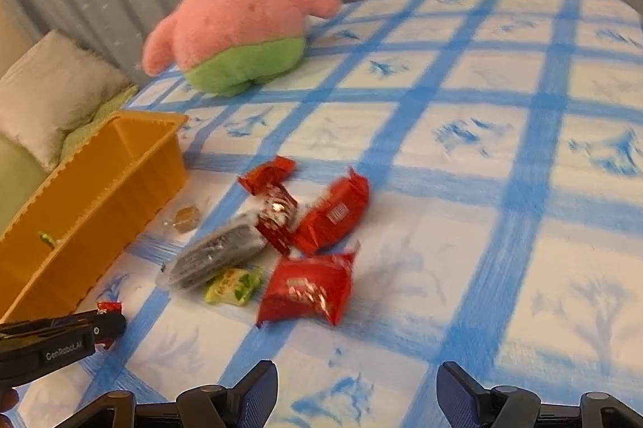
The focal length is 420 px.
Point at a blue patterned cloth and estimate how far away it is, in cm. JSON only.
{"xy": [520, 235], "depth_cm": 23.4}
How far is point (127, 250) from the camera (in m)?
0.36
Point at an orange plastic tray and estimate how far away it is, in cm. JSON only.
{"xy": [123, 187], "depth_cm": 32.5}
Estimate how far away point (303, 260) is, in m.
0.24
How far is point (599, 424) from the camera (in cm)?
7.1
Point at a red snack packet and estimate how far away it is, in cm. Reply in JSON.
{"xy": [334, 215], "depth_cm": 26.4}
